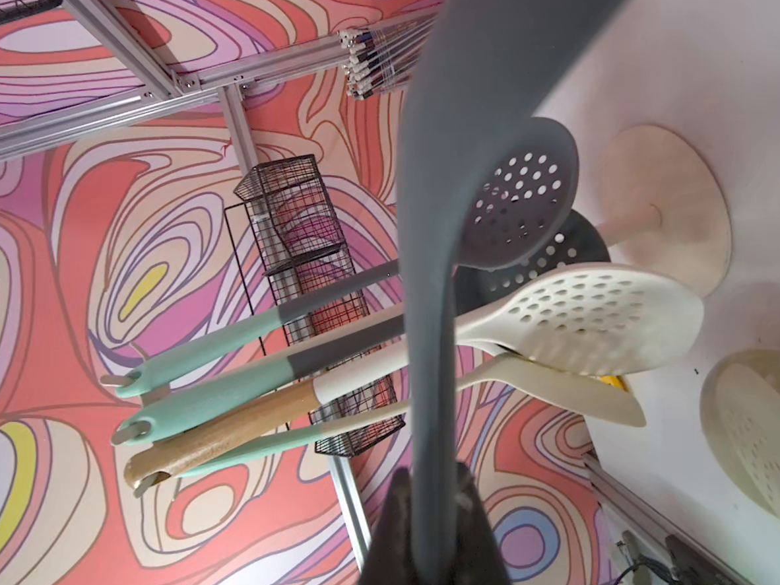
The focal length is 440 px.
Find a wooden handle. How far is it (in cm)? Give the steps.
Position in the image: (193, 447)
Endpoints: (124, 477), (315, 394)
Span in pixels = √((315 - 124)² + (477 - 394)²) = 208 px
Real span ≈ 12.0 cm
Depth = focal length × real span / span in pixels = 440 × 12.0 / 208 = 25.4 cm
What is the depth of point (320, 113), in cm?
75.0
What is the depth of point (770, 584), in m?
0.383
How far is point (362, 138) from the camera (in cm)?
75.3
